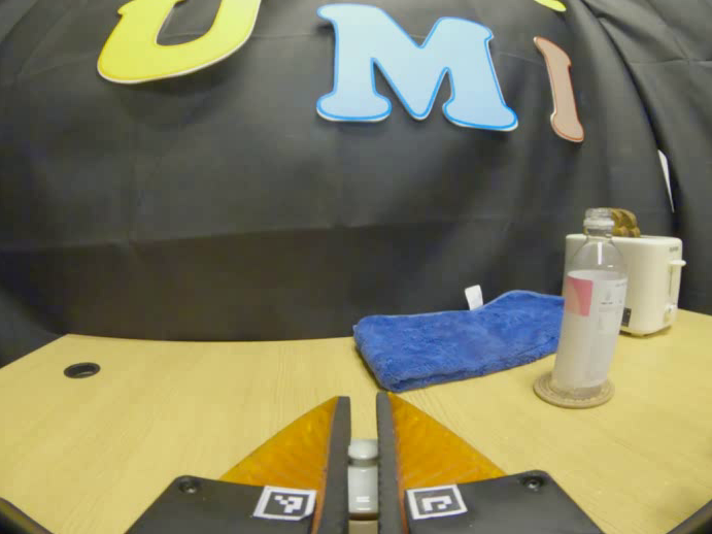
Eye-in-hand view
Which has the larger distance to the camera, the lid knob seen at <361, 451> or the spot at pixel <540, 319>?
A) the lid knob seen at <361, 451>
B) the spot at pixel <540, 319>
B)

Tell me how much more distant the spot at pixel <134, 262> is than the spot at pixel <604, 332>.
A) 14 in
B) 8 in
B)

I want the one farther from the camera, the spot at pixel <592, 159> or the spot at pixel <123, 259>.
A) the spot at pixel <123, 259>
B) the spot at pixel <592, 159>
B)

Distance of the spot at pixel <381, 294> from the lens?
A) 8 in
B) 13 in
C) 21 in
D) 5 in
C)

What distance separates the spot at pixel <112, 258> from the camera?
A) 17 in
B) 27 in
A)

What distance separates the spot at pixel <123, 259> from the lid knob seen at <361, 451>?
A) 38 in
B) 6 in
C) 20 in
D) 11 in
C)

